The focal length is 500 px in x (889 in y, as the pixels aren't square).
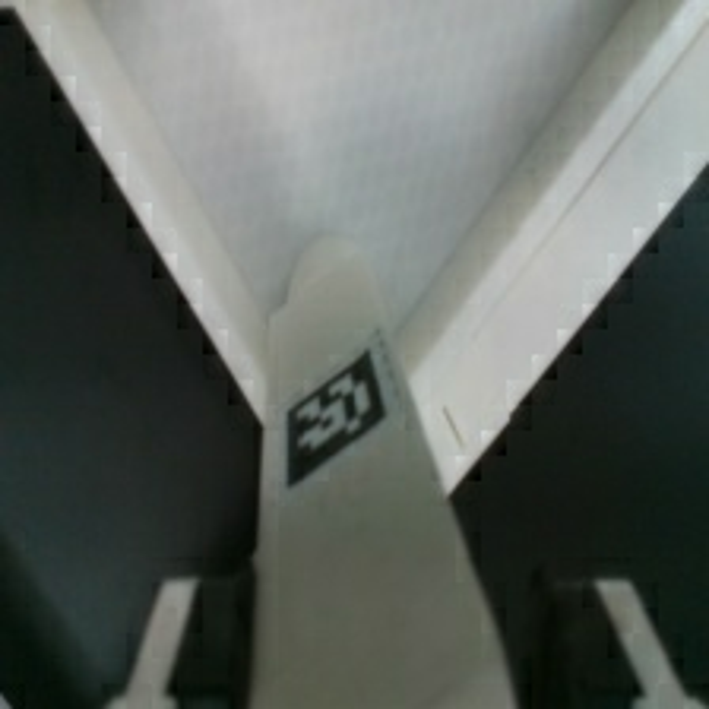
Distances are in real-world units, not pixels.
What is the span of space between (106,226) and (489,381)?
13.2 centimetres

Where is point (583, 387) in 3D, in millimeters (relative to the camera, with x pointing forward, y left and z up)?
(196, -87, -9)

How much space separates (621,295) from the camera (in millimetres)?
189

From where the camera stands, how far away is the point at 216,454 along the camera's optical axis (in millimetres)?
191

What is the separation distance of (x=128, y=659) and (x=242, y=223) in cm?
11.6

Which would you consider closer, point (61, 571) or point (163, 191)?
point (163, 191)

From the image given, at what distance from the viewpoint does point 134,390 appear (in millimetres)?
184

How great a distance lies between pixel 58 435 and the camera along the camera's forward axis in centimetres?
18.5

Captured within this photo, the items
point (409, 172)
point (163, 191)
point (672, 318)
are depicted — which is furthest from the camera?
point (672, 318)

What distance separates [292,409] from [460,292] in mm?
74

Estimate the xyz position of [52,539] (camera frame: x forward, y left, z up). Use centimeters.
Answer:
(19.3, 11.8, -4.1)

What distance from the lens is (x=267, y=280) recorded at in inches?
6.89

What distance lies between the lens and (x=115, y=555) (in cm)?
19.6

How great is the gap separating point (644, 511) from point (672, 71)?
109mm

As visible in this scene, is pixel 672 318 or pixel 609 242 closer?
pixel 609 242

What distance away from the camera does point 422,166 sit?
171mm

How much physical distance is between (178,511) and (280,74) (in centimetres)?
10.2

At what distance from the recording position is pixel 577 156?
5.79 inches

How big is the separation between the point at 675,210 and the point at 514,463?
0.08m

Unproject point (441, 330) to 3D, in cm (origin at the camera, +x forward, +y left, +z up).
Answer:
(15.7, -2.6, 0.3)

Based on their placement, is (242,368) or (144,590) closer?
(242,368)

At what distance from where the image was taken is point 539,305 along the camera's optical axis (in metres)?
0.16

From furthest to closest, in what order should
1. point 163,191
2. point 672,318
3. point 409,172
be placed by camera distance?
point 672,318 > point 409,172 > point 163,191
